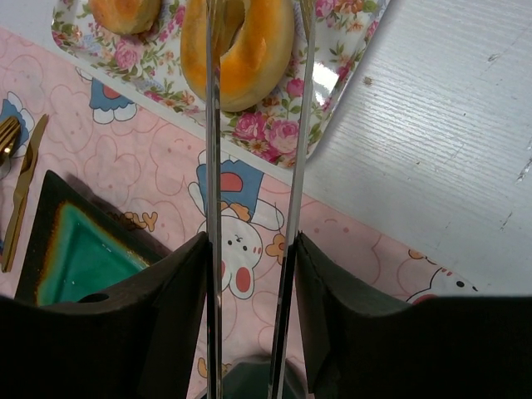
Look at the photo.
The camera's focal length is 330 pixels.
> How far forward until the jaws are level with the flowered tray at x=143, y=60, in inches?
8.1 in.
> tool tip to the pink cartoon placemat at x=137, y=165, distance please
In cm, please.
20.9 cm.
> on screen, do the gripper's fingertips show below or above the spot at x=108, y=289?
Above.
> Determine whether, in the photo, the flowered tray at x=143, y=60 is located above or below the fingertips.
Above.
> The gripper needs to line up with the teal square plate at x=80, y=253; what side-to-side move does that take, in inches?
Left 7.7 in.
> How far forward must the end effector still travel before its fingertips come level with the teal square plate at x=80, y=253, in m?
0.096 m.
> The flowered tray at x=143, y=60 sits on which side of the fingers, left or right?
Left.
